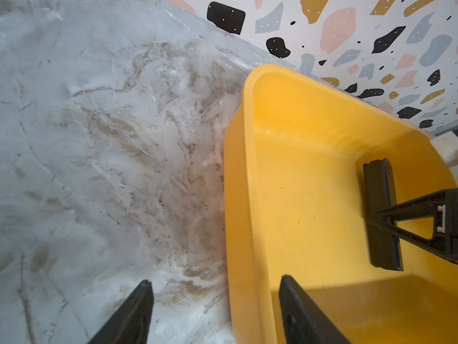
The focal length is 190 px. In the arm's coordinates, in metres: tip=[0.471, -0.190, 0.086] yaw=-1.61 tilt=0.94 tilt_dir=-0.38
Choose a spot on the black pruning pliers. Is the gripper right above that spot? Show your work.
Black pruning pliers: at (377, 184)
Spot straight below the gripper: (177, 279)
Gap right in the picture ≈ 0.253 m
Gap up in the picture ≈ 0.101 m
Picture right, in the arm's axes = (cos(yaw), sin(yaw)) = (cos(-1.61), sin(-1.61)) = (-0.039, -0.999)
Picture up, in the arm's axes = (-sin(yaw), cos(yaw)) = (0.999, -0.039)
Move = gap right × picture right + gap up × picture up = 0.253 × (-0.039, -0.999) + 0.101 × (0.999, -0.039) = (0.091, -0.257) m
New position = tip + move = (0.471, -0.190) + (0.091, -0.257) = (0.562, -0.447) m
Distance to move = √(0.091² + (-0.257)²) = 0.273 m
Lined up (within 0.02 m)? 0.273 ≥ 0.02, so no
